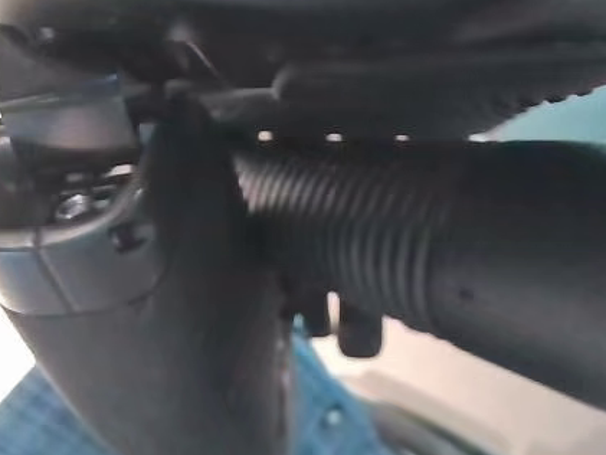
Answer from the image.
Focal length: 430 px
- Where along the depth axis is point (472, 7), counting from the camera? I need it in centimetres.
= 5.4
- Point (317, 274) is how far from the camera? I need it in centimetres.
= 8.2
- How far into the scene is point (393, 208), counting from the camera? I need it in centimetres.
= 7.2
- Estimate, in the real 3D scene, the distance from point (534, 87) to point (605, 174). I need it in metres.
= 0.016
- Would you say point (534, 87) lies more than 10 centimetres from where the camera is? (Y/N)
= N.
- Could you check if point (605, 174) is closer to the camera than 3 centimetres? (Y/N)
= N.
